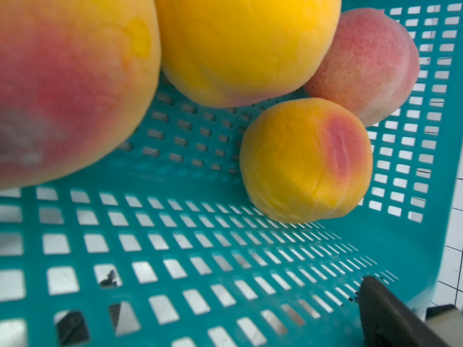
Along the gripper's forward direction, how far do the fingertips have left to the peach at 305,155? Answer: 35 millimeters
In the wrist view, how should the gripper be shifted to sit in line with the peach at 305,155? Answer: Right: 32 millimeters / up: 31 millimeters
